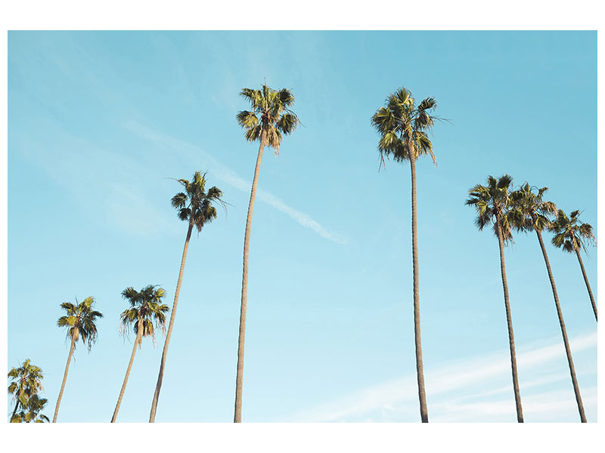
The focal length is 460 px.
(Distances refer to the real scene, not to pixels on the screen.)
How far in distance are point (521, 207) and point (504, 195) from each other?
2.02m

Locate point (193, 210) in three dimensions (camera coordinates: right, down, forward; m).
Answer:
(-8.35, -1.24, 34.91)

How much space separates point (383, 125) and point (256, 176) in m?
8.06

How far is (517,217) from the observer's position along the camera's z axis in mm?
32188

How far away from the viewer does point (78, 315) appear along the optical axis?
1689 inches

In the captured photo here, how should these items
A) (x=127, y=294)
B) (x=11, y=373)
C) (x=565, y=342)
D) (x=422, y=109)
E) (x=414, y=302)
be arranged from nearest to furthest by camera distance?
(x=414, y=302) → (x=422, y=109) → (x=565, y=342) → (x=127, y=294) → (x=11, y=373)

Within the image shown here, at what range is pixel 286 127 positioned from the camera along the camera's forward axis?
28.0 metres

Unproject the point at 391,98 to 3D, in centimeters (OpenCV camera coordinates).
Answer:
(520, -750, 2672)

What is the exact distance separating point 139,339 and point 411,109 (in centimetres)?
2747

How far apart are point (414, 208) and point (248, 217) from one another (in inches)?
349

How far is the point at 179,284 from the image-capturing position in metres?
31.3

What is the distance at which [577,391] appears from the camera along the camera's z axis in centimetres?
2938

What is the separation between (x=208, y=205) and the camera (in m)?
35.2

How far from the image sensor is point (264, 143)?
88.8 ft

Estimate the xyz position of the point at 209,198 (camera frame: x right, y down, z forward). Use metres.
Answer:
(-7.16, -2.19, 35.28)

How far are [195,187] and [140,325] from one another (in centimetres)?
1301

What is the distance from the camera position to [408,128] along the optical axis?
86.0ft

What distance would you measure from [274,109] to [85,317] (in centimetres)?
2904

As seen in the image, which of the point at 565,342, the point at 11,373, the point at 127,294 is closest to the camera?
the point at 565,342

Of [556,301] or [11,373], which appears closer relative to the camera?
[556,301]

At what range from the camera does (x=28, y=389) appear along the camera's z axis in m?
48.7

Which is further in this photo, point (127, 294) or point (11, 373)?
point (11, 373)

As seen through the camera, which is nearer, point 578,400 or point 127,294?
point 578,400
